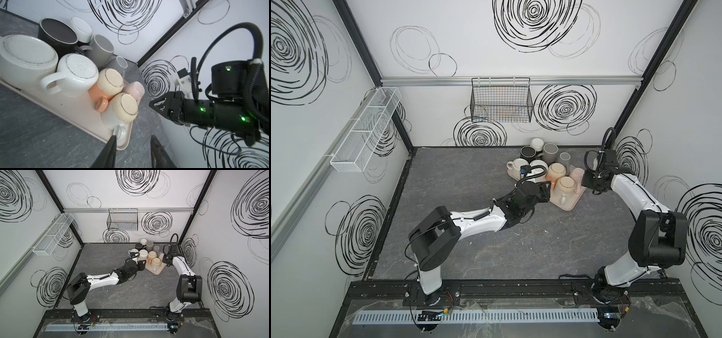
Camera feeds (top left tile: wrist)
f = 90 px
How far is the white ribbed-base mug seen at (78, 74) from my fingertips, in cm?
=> about 19.7 cm
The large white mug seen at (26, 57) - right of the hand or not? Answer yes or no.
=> no
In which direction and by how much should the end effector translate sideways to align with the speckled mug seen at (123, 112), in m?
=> left 0.024 m
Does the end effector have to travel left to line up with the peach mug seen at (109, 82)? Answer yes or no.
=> yes
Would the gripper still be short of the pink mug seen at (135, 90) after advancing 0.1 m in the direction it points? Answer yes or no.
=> yes
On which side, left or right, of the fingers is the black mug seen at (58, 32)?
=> left
